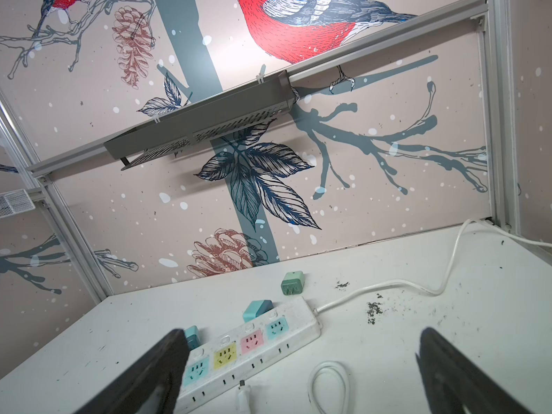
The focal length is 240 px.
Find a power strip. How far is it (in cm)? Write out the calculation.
Location: (233, 357)
Endpoints: (225, 333), (250, 376)
Size in pixels = √((250 - 225)² + (376 - 333)²) = 50 px
Actual size ≈ 7.8 cm
Distance from the camera = focal length · actual size / size in pixels = 240 · 7.8 / 50 = 37.4 cm
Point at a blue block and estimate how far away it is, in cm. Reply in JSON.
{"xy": [258, 306], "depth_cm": 44.1}
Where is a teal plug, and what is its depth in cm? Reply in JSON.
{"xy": [293, 280], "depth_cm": 49.2}
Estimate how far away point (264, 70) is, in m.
0.56
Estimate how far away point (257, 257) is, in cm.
70.3
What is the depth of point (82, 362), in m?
0.49
